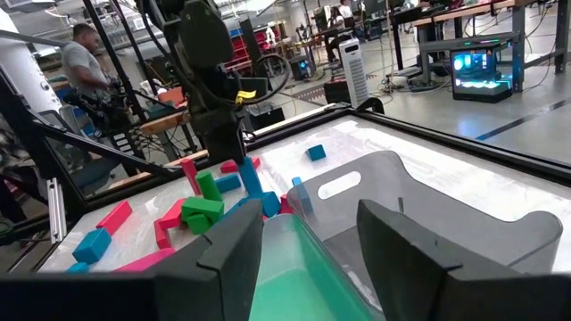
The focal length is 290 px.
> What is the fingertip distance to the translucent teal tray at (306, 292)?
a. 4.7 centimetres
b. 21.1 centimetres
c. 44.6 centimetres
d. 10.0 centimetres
b
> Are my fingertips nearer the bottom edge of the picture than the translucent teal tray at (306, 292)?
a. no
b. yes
a
